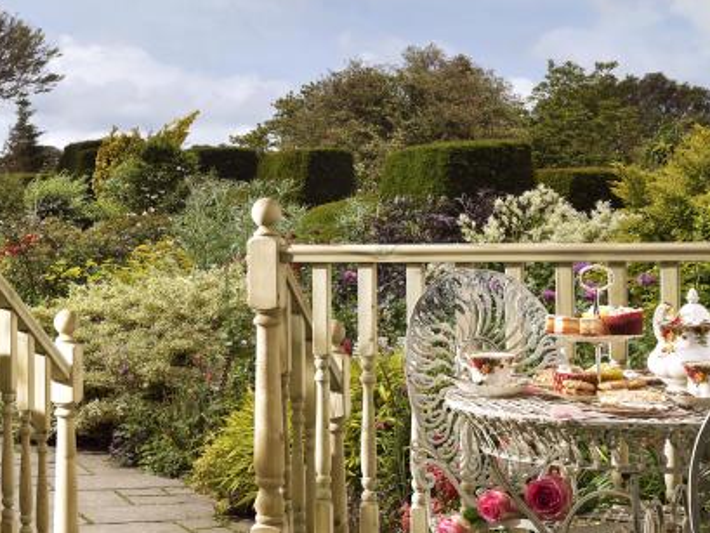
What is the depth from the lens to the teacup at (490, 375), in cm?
272.9
